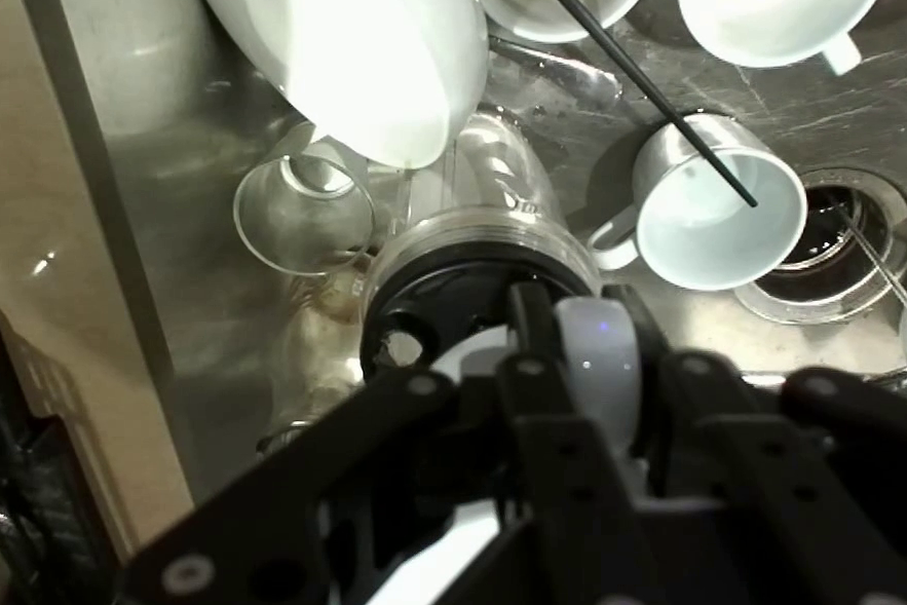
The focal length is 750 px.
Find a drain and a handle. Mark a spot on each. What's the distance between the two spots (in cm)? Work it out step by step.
Drain: at (827, 286), depth ≈ 51.5 cm
Handle: at (626, 255), depth ≈ 42.6 cm
Gap in the image plane ≈ 16.1 cm
Depth gap = 51.5 - 42.6 = 8.9 cm
Straight-line distance = sqrt(gap in the image plane^2 + depth gap^2) = sqrt(16.1^2 + 8.9^2) = 18.4 cm
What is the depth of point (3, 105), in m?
0.26
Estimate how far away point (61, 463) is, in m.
0.34
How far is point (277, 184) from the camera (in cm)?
42.1
